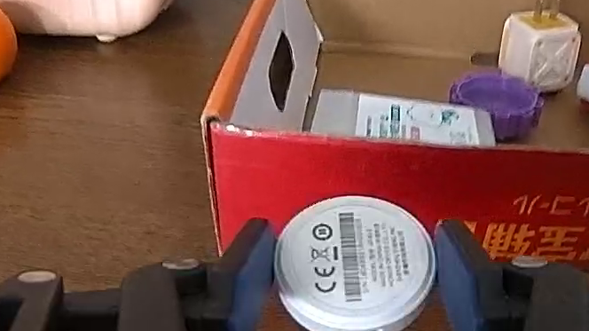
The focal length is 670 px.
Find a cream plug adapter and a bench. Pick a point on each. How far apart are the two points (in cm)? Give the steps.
Cream plug adapter: pixel (541, 36), depth ≈ 40.0 cm
Bench: pixel (25, 183), depth ≈ 31.6 cm
Difference across the image ≈ 30.0 cm
Depth difference = 40.0 - 31.6 = 8.4 cm
Straight-line distance = √(difference across the image² + depth difference²) = √(30.0² + 8.4²) = 31.2 cm
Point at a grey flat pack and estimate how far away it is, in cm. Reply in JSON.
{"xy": [406, 118], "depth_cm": 30.9}
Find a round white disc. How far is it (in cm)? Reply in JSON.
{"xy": [355, 267], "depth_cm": 13.4}
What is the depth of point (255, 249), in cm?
12.2
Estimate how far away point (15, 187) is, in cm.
31.2
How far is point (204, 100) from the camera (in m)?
0.405
